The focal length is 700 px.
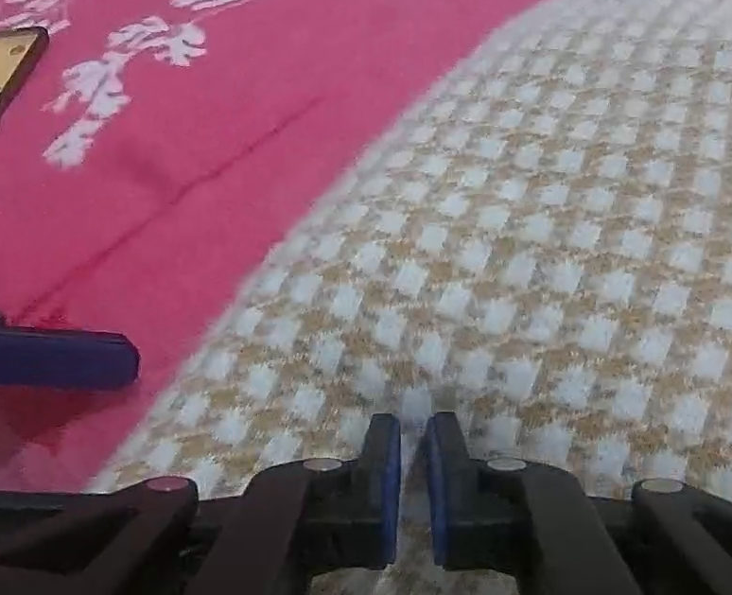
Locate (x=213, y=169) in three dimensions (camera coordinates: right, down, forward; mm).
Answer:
(-65, -54, 292)

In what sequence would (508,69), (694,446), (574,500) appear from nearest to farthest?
(574,500) < (694,446) < (508,69)

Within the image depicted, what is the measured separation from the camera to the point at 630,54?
0.694ft

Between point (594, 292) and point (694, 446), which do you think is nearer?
point (694, 446)

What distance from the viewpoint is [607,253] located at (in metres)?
0.162

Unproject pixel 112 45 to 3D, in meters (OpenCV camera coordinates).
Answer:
(-0.148, -0.143, 0.370)

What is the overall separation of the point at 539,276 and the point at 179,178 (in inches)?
7.02

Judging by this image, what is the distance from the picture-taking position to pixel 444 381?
0.512 feet

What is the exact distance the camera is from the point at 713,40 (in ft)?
0.660

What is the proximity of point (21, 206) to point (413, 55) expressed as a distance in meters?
0.208

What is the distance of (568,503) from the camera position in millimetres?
84

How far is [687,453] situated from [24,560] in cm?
12.1

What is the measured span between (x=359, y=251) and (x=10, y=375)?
119 mm

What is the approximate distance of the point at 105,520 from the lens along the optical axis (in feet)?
0.277

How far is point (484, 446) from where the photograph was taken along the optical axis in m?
0.147

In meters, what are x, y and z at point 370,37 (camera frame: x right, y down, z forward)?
(0.001, -0.140, 0.363)

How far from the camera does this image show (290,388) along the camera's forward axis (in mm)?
171

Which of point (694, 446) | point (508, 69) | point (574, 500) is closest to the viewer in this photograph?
point (574, 500)

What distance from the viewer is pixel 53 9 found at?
416 millimetres

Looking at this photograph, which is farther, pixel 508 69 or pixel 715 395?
pixel 508 69

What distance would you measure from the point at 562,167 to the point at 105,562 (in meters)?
0.155

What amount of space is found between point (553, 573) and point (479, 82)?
0.623 ft

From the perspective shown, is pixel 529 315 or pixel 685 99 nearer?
pixel 529 315
